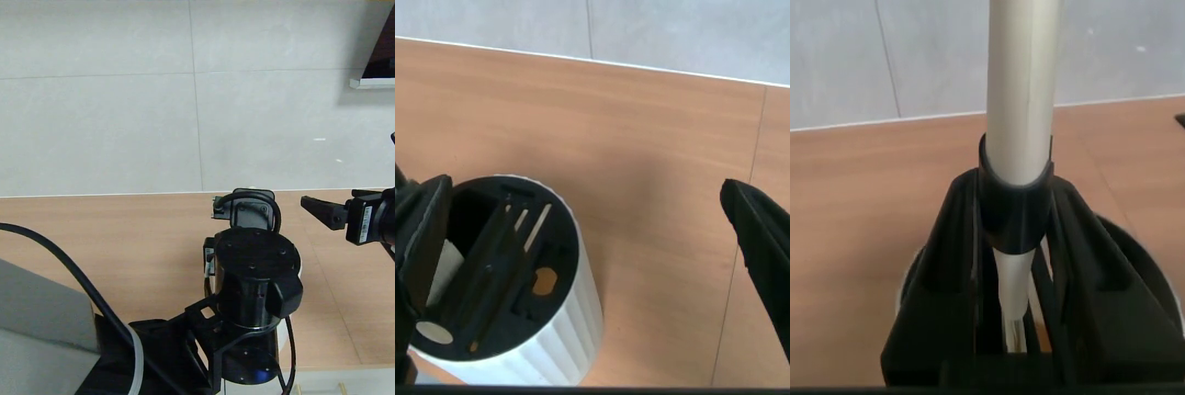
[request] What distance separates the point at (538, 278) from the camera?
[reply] Around 25.6 cm
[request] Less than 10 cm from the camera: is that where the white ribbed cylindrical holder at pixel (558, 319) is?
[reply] No
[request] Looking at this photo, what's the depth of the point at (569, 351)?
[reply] Around 29.2 cm
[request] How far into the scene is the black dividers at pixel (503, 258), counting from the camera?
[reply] Around 26.4 cm
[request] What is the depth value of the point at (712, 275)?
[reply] Around 46.4 cm
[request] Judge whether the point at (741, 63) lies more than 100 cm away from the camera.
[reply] No
